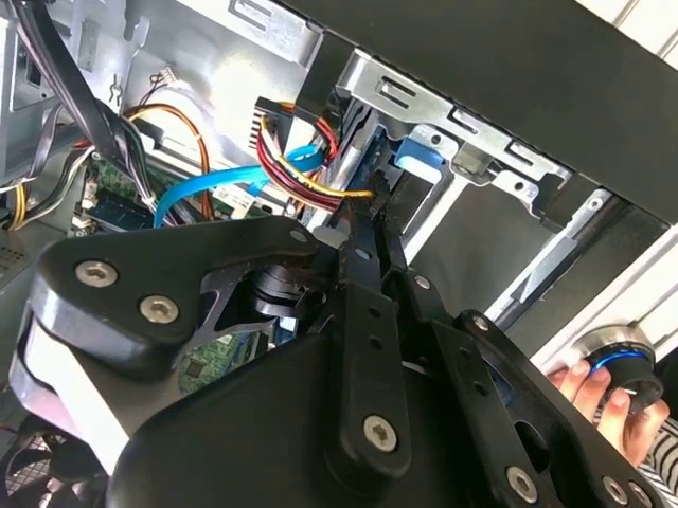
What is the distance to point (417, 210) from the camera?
0.164 meters

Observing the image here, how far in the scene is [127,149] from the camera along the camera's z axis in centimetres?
22.3

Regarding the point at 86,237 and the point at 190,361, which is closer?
the point at 86,237

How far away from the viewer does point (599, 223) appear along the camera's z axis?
0.144m

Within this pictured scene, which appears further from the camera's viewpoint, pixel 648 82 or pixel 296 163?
pixel 296 163

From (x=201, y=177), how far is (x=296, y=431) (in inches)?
6.39

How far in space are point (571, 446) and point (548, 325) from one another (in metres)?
0.085

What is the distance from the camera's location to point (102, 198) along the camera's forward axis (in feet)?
1.004

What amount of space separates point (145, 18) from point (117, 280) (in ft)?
0.658

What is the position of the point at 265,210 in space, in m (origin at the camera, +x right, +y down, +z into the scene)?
(-0.055, -0.032, 0.324)

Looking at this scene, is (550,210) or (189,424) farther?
(550,210)

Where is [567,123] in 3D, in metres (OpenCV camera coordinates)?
(0.068, -0.038, 0.124)

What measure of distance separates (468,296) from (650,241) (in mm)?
100

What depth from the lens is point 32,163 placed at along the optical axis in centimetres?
22.4

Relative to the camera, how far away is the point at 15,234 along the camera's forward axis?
12.53 inches

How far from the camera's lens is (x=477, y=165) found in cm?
15.6

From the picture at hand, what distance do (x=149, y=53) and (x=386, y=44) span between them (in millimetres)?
223

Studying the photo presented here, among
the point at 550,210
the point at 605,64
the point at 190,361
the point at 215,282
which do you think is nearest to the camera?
the point at 215,282

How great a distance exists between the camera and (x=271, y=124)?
0.164m

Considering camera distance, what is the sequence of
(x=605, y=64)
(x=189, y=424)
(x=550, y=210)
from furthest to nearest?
(x=550, y=210), (x=605, y=64), (x=189, y=424)

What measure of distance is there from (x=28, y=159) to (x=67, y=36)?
0.069 metres

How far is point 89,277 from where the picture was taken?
69mm

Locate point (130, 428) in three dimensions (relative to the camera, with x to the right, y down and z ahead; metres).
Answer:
(-0.030, 0.025, 0.060)
